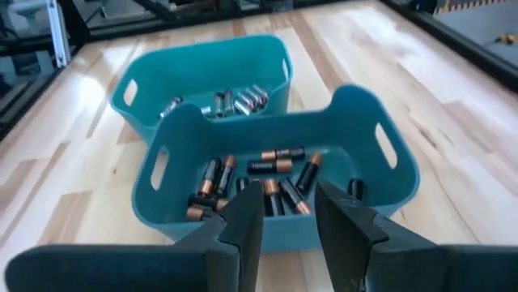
How far is the batteries at (271, 165) from where the picture was taken? 28.5 cm.
